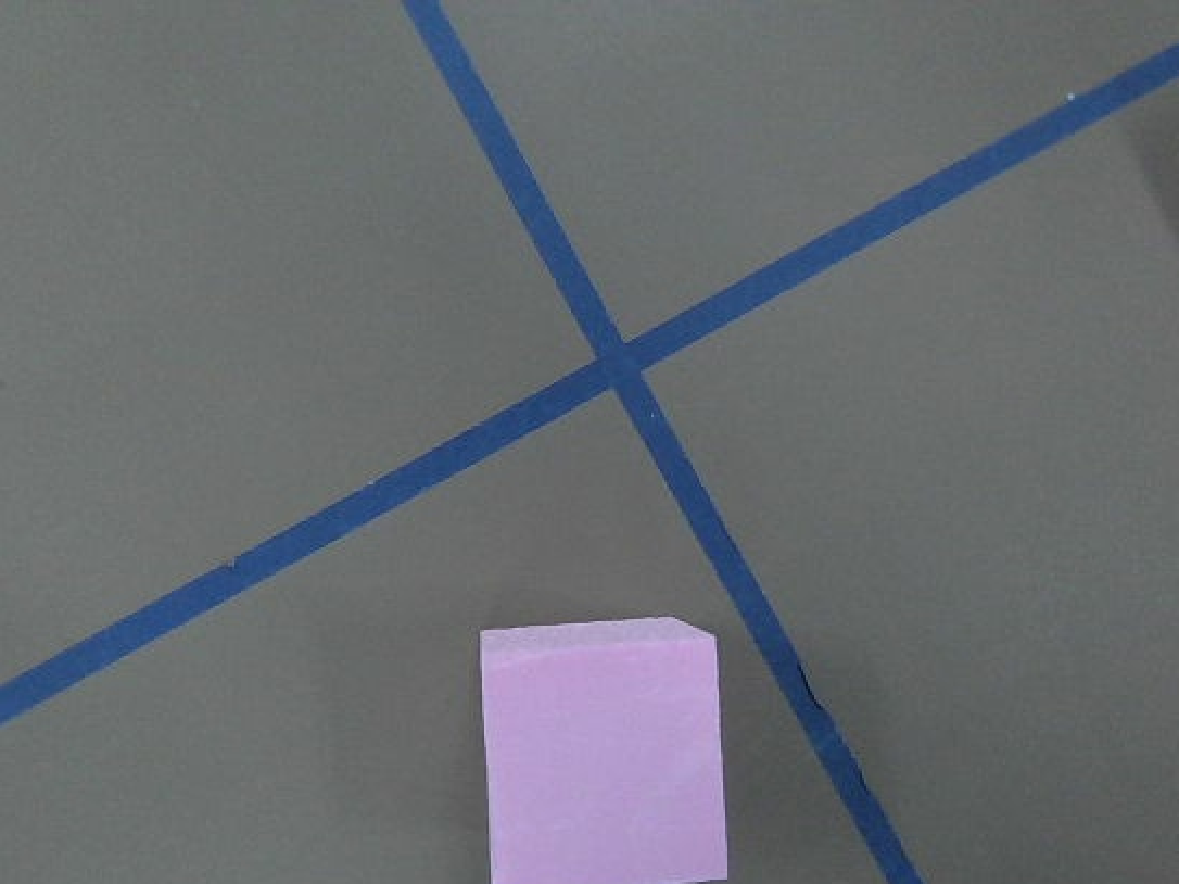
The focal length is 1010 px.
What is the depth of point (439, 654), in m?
0.310
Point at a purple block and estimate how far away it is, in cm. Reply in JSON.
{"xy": [600, 711], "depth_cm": 23.8}
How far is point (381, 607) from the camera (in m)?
0.308
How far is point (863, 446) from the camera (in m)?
0.324
